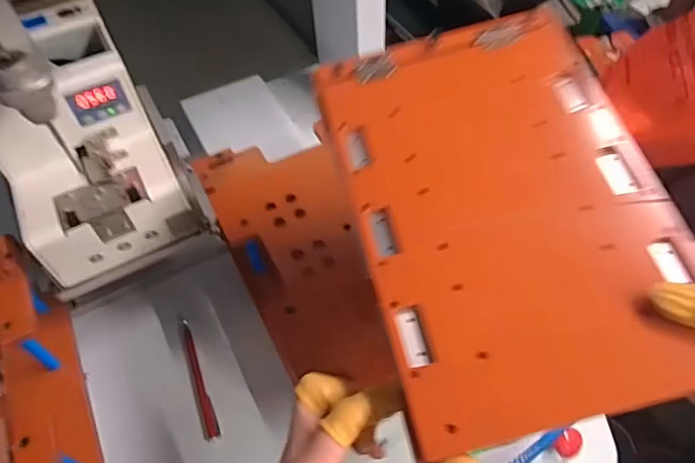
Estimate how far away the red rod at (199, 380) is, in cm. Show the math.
Edges: (181, 320), (213, 439)
True span ≈ 12.3 cm
Apparent span = √((213 − 181)² + (439 − 320)²) = 123 px
Focal length ≈ 520 px
Depth = focal length × true span / apparent span = 520 × 12.3 / 123 = 52.0 cm
